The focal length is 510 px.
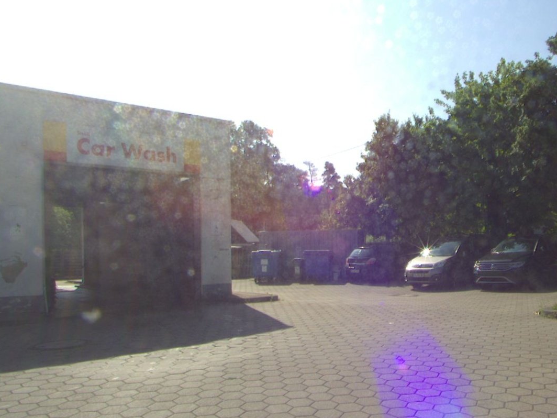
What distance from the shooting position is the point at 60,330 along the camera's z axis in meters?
9.10

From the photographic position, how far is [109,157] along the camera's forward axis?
40.2 feet

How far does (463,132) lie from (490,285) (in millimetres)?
9168

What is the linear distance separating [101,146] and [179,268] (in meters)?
3.93

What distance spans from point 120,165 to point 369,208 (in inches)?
505

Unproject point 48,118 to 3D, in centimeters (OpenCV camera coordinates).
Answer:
(-476, -181, 1173)

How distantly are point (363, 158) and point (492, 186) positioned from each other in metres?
6.79

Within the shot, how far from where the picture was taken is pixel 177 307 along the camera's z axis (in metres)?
11.8

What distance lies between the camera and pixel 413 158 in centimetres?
2189

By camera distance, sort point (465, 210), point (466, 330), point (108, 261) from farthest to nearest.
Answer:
point (108, 261), point (465, 210), point (466, 330)

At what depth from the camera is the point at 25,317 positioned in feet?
32.5

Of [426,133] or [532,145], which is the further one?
[426,133]

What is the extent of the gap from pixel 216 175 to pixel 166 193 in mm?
1763

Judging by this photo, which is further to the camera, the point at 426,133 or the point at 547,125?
the point at 426,133

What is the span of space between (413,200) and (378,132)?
3933 millimetres

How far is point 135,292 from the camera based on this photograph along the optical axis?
643 inches

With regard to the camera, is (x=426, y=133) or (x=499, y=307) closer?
(x=499, y=307)

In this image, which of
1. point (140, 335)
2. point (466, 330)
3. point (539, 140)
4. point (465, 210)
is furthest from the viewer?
point (465, 210)

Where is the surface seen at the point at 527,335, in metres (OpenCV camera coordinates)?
(3.72, 1.81, 7.16)

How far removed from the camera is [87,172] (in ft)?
43.9

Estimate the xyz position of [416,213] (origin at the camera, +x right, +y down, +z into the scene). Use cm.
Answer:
(601, 17, 2175)

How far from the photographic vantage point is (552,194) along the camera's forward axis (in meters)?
20.1

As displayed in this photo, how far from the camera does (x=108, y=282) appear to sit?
2150 centimetres
